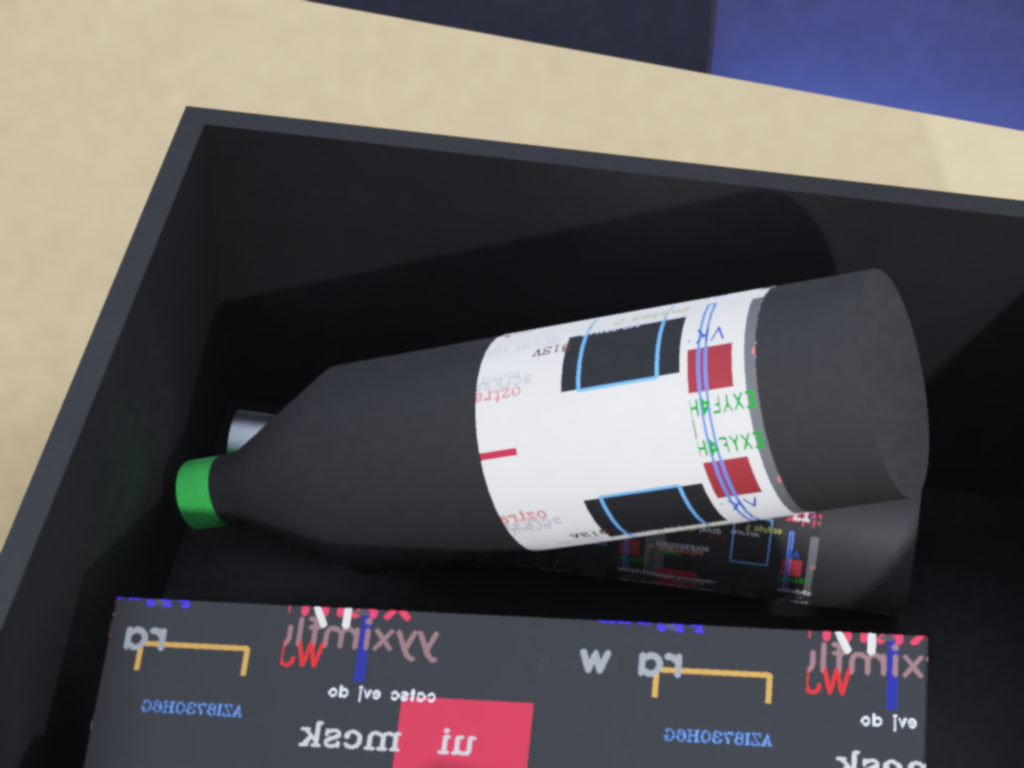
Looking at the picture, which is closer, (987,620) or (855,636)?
(855,636)

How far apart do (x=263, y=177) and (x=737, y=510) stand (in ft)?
0.90

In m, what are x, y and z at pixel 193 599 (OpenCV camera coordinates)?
(-0.140, 0.095, 1.072)

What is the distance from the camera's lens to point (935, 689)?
1042mm

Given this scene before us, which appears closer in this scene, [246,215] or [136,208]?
[246,215]

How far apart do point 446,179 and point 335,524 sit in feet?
0.54

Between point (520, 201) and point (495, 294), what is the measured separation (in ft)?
0.19

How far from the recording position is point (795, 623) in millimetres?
1067

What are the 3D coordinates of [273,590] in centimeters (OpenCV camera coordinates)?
(-10.5, 9.1, 107.6)

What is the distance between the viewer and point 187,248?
104.1cm

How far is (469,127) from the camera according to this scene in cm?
131.6

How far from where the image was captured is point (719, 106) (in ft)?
4.37

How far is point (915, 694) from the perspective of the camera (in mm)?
855

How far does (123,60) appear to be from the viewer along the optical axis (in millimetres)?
1354

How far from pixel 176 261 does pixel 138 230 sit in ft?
0.11

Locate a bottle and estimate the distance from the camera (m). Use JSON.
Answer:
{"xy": [590, 431], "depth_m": 0.923}

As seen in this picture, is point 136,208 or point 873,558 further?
point 136,208

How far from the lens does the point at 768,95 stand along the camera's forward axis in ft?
4.39
